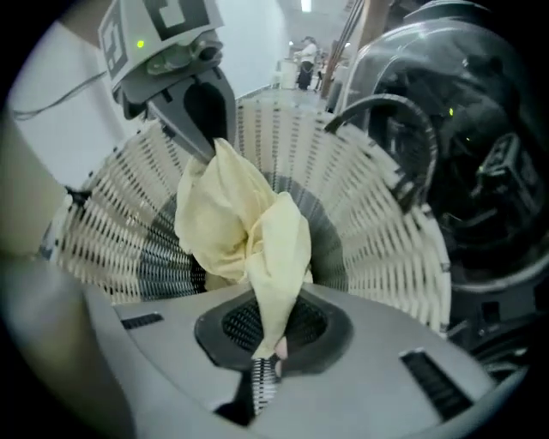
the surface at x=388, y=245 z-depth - 0.109 m
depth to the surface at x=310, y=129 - 0.172 m
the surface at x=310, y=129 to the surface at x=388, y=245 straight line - 0.187 m
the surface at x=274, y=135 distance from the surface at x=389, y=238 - 0.238 m
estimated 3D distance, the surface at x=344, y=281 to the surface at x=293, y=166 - 0.221 m
